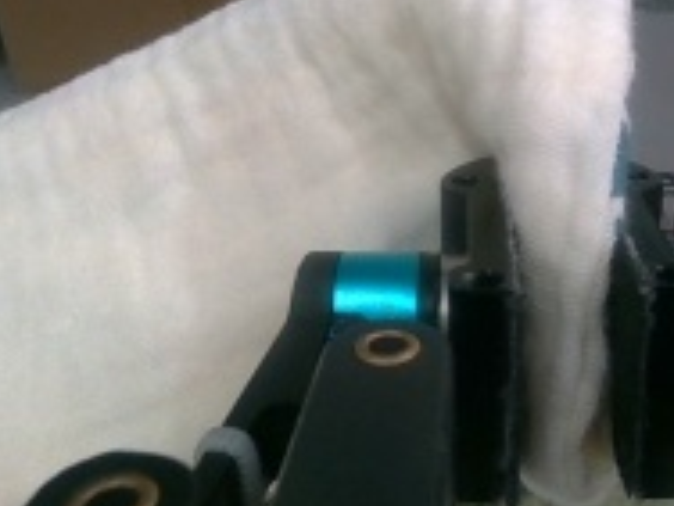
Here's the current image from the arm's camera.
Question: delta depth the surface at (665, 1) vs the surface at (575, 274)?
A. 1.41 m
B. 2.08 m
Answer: B. 2.08 m

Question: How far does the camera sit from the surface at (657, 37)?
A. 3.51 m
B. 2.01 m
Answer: B. 2.01 m

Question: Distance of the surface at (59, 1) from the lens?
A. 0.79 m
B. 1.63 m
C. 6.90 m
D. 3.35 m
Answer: B. 1.63 m

